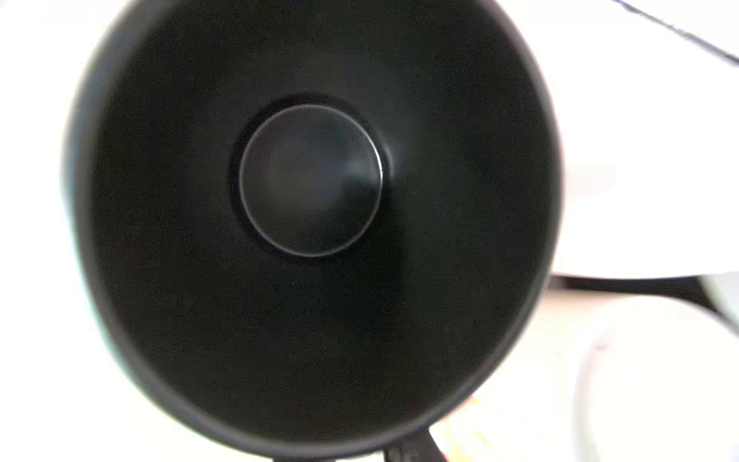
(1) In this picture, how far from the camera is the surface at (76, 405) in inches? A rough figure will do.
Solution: 7 inches or so.
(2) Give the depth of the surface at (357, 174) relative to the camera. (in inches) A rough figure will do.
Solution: Somewhere near 5 inches.
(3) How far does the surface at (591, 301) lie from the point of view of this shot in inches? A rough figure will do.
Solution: The camera is 7 inches from the surface at (591, 301).
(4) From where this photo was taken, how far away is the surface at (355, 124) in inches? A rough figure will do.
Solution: About 5 inches.
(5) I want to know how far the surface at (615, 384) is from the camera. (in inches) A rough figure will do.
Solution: Depth: 6 inches.
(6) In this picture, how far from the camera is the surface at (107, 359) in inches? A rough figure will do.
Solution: 7 inches or so.
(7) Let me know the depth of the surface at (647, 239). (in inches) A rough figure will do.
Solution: Depth: 7 inches.
